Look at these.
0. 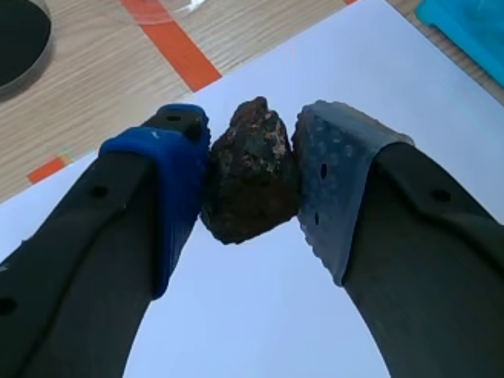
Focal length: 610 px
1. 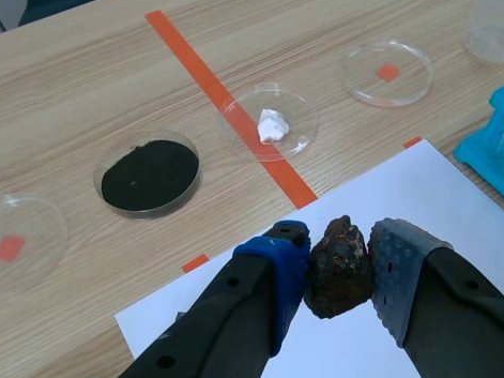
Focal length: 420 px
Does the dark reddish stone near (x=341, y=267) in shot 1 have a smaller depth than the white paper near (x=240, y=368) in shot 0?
yes
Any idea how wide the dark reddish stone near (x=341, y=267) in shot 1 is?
2.0 cm
